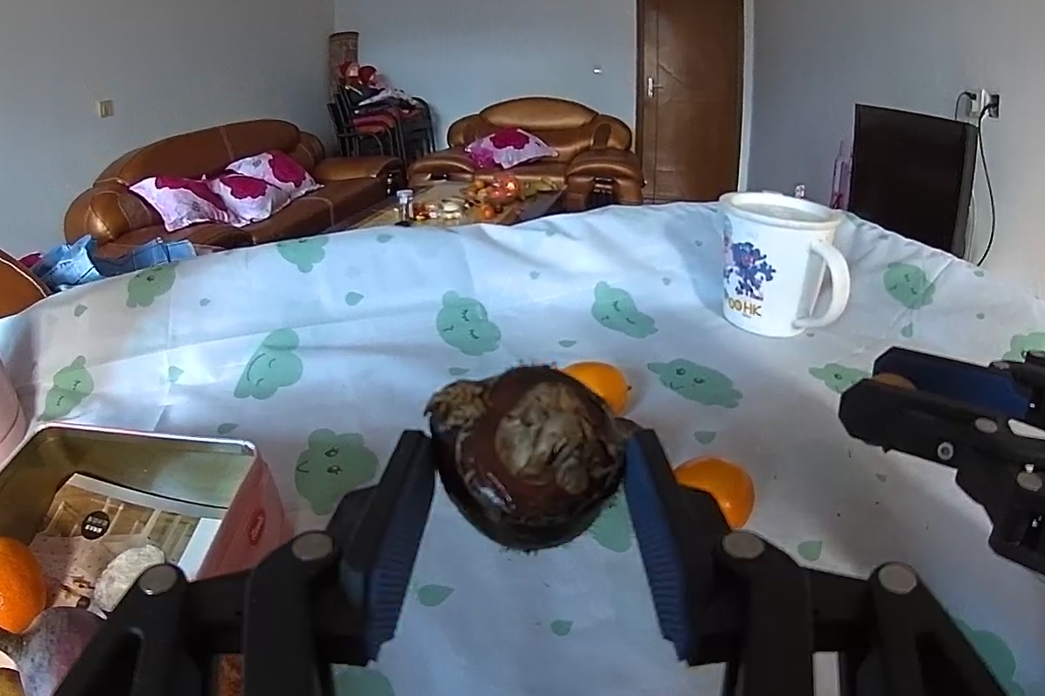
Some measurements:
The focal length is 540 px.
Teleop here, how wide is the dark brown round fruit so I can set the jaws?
Approximately 4.2 centimeters.
